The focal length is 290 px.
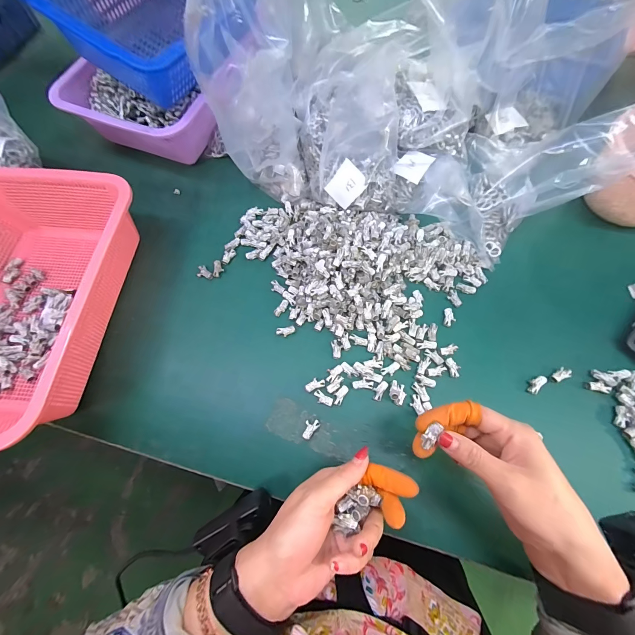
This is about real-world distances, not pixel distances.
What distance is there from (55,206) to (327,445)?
45.5cm

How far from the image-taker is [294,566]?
0.211m

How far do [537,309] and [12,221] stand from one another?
0.670m

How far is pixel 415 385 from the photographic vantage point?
32.2 cm

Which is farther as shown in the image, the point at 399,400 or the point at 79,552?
the point at 79,552

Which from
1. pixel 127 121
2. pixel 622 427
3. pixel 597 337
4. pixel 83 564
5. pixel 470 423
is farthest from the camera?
pixel 83 564

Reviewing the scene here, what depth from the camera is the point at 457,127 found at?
39.2 cm

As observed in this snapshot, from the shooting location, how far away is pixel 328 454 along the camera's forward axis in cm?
30.4

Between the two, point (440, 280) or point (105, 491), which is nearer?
point (440, 280)

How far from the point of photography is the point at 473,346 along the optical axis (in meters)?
0.337

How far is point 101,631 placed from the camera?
242 millimetres

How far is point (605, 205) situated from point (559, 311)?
0.532 feet

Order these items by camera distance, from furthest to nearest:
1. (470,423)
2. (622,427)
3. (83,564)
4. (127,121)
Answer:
(83,564), (127,121), (622,427), (470,423)

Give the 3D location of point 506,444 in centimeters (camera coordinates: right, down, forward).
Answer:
(14.4, 9.7, 22.0)

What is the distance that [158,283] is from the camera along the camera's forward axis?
0.376m

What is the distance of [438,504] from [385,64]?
0.520 metres

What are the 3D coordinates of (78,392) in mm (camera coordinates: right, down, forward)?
(-261, 82, 316)

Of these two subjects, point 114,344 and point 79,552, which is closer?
point 114,344

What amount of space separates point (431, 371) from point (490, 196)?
25.9 cm

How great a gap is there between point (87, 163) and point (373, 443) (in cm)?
66.8

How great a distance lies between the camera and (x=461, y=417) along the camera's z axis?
0.231m

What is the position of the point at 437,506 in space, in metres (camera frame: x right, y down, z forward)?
(0.117, 0.185, 0.284)

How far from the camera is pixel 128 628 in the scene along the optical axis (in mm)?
227
